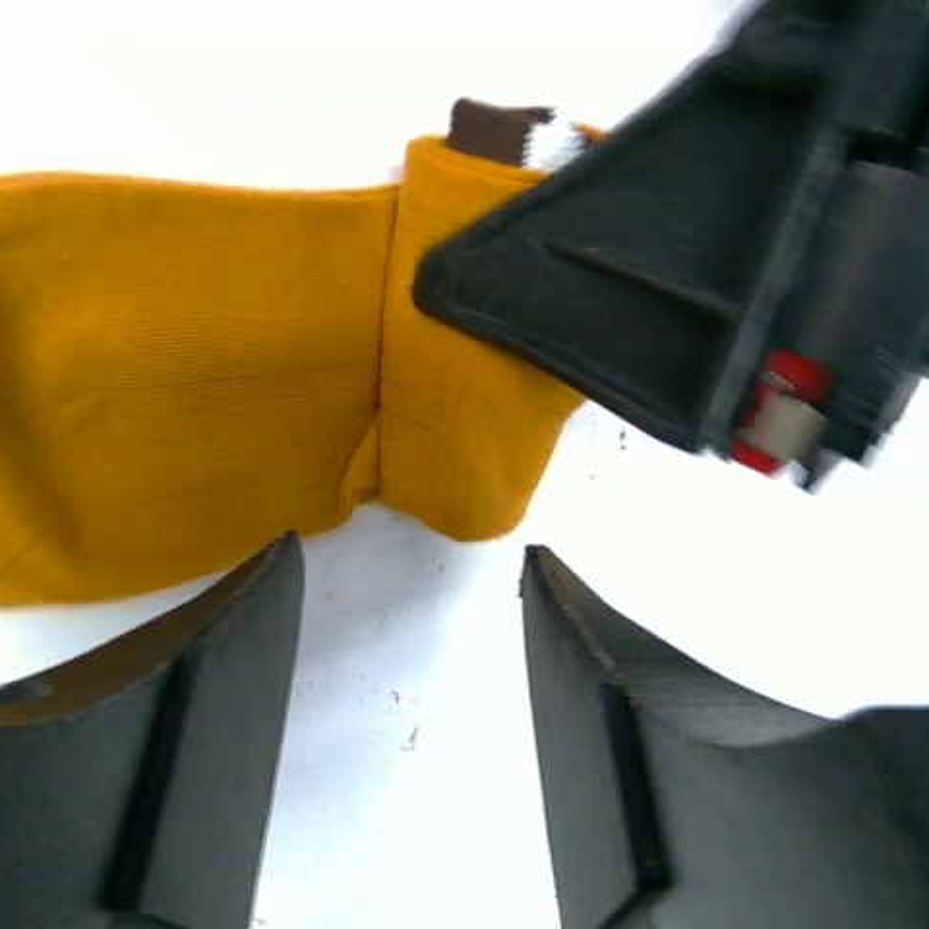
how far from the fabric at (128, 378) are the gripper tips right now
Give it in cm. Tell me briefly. I estimate 6.8 cm.
